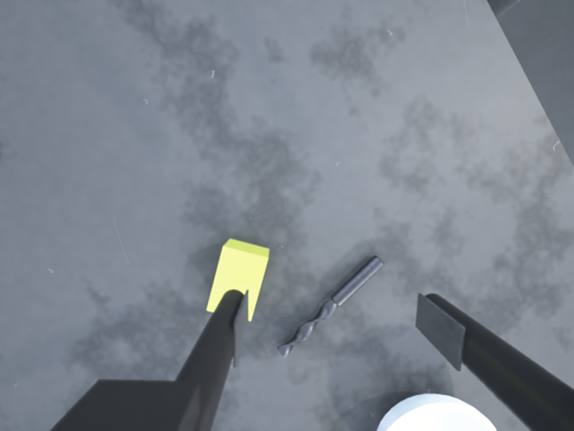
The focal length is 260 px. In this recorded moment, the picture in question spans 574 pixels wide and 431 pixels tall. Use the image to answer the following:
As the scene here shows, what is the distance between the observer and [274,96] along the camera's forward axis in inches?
6.20

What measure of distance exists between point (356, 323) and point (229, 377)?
0.309 ft

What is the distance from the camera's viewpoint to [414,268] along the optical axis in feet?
0.57

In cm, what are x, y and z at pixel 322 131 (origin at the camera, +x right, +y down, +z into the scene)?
(2.2, -5.2, 16.1)

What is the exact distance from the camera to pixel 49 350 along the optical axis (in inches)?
6.69

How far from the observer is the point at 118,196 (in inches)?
6.32

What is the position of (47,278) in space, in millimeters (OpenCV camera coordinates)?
(-152, 40, 165)

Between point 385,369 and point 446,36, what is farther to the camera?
point 385,369

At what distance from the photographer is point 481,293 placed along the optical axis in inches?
6.97

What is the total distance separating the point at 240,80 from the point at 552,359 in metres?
0.29

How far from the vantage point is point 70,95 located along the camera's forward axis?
15.3 cm

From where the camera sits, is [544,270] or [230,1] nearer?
[230,1]

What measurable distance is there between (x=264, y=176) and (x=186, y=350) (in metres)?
0.13

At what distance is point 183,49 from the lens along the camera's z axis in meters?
0.15

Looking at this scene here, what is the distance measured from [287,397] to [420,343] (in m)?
0.10

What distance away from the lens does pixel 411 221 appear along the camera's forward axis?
170 mm

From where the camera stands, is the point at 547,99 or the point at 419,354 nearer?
the point at 419,354
